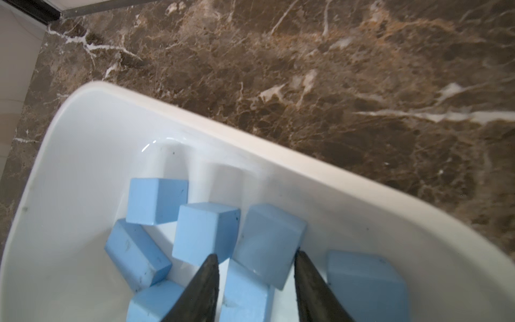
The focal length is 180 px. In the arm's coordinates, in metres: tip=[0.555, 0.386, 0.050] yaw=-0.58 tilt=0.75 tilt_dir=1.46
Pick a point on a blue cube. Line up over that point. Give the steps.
Blue cube: at (143, 265)
Where the gripper would land: (260, 260)
Gap right in the picture ≈ -0.097 m
Gap up in the picture ≈ -0.017 m
Picture right, in the arm's axes = (cos(yaw), sin(yaw)) = (cos(-0.58), sin(-0.58)) = (0.836, -0.548)
Picture up, in the arm's axes = (-sin(yaw), cos(yaw)) = (0.548, 0.836)
Move = gap right × picture right + gap up × picture up = -0.097 × (0.836, -0.548) + (-0.017) × (0.548, 0.836) = (-0.090, 0.039) m
Target = tip + move = (0.555, 0.386) + (-0.090, 0.039) = (0.465, 0.425) m
Distance to move = √((-0.090)² + 0.039²) = 0.098 m
Already lined up (within 0.02 m)? 0.098 ≥ 0.02, so no
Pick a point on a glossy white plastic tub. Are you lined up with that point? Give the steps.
Glossy white plastic tub: at (117, 135)
Where the gripper would land: (260, 260)
Gap right in the picture ≈ -0.119 m
Gap up in the picture ≈ 0.076 m
Picture right, in the arm's axes = (cos(yaw), sin(yaw)) = (cos(-0.58), sin(-0.58)) = (0.836, -0.548)
Picture up, in the arm's axes = (-sin(yaw), cos(yaw)) = (0.548, 0.836)
Move = gap right × picture right + gap up × picture up = -0.119 × (0.836, -0.548) + 0.076 × (0.548, 0.836) = (-0.058, 0.129) m
Target = tip + move = (0.555, 0.386) + (-0.058, 0.129) = (0.497, 0.515) m
Distance to move = √((-0.058)² + 0.129²) = 0.141 m
Lined up (within 0.02 m)? 0.141 ≥ 0.02, so no
